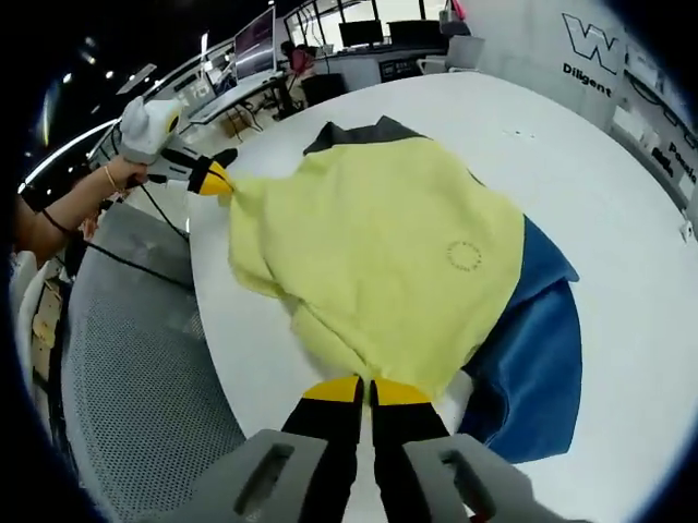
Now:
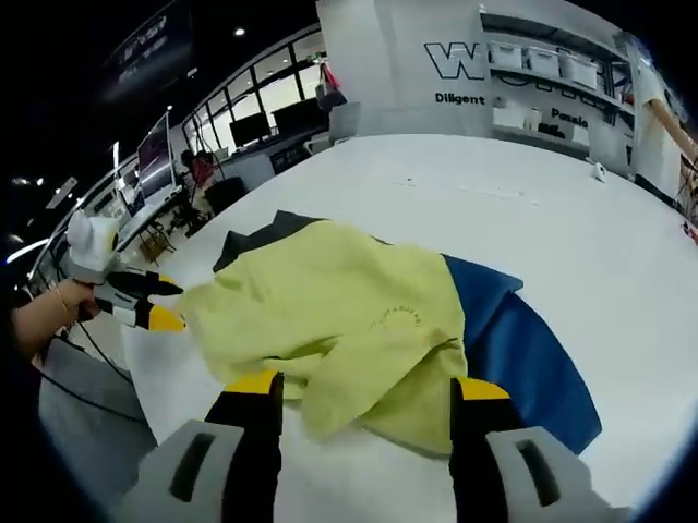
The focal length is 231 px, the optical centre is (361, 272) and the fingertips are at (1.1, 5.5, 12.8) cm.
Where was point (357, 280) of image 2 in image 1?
[439, 204]
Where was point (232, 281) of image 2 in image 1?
[319, 167]
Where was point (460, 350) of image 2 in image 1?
[503, 305]
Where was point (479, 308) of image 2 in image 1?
[535, 277]
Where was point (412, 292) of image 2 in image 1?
[485, 235]
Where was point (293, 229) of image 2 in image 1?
[394, 137]
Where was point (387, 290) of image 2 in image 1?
[464, 224]
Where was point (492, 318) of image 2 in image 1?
[540, 292]
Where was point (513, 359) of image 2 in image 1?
[535, 339]
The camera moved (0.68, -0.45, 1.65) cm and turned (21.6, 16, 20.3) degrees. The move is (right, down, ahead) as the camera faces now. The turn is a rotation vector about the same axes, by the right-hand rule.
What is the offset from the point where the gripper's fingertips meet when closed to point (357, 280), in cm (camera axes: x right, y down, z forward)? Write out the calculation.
Same point in image 1: (439, 204)
Lens distortion: small
Without the rotation = (439, 204) rotated by (-21.6, -16, -20.3) degrees = (359, 283)
Disparity in y = 283 - 280 = 3 px, too small to triangulate
Depth by eye ~ 23.9 cm
Right of the camera = (x - centre x) * depth / focal length = (357 - 361) * 23.9 / 231 = -0.4 cm
Down from the camera = (y - centre y) * depth / focal length = (280 - 272) * 23.9 / 231 = 0.8 cm
From the fingertips = (right, down, depth) - fingertips = (-0.4, 0.8, 23.9) - (1.1, 5.5, 12.8) = (-1.5, -4.7, 11.1) cm
If I closed now, would that point be between the fingertips? no
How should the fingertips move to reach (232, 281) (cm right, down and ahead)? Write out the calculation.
Same point in image 1: (319, 167)
Lens distortion: too large to triangulate
Depth by eye ~ 27.3 cm
Right of the camera ~ -17.2 cm
Down from the camera ~ 1.2 cm
From the fingertips = (right, down, depth) - fingertips = (-17.2, 1.2, 27.3) - (1.1, 5.5, 12.8) = (-18.3, -4.3, 14.5) cm
If I closed now, would that point be between the fingertips? no
